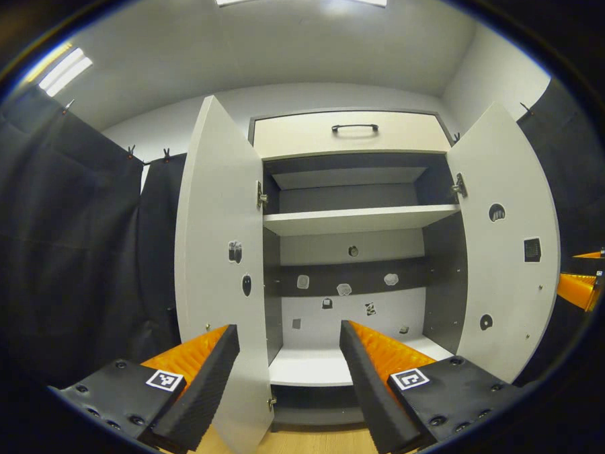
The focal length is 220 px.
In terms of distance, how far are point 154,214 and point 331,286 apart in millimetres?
415

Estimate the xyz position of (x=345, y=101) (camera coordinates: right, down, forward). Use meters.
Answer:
(0.150, -0.471, 0.590)

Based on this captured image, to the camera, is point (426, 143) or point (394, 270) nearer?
point (426, 143)

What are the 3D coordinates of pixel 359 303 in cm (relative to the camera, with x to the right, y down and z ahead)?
(8.1, 12.2, 27.8)

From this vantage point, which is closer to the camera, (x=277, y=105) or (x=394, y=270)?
(x=394, y=270)

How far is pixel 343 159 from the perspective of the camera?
211 mm

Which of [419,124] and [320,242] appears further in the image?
[320,242]

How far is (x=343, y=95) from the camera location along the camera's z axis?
594 millimetres

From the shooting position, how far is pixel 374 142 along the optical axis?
192 mm

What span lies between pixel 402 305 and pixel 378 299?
41 mm

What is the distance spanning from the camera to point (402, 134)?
0.190 meters

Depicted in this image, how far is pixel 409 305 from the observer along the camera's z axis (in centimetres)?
26.8

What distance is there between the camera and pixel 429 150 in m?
0.185

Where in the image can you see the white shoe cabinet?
(358, 219)

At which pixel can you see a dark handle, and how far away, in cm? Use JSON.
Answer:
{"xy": [355, 125], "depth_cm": 19.4}

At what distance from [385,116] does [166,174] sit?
1.539 ft

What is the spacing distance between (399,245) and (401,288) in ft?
0.230

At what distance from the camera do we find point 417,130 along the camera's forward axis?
18.9cm

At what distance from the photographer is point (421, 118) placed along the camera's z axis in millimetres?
191
